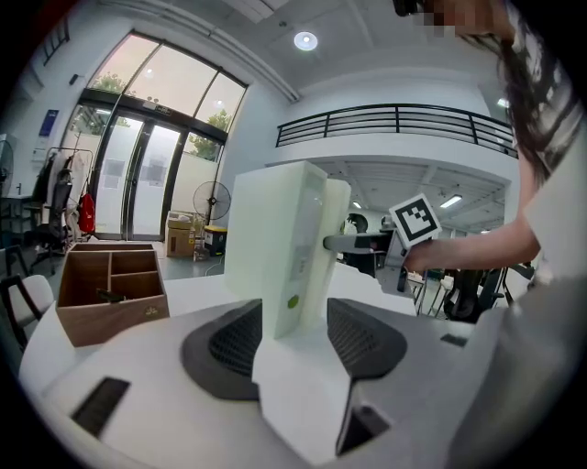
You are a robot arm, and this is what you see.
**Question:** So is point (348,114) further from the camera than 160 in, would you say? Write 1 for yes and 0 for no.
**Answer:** 0

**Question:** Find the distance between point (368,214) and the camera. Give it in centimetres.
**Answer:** 643.2

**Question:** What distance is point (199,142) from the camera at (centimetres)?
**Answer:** 240.7

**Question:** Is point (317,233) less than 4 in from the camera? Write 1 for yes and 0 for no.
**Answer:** 0

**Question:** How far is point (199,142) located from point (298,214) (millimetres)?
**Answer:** 3636

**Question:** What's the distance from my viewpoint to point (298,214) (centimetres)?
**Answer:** 20.0

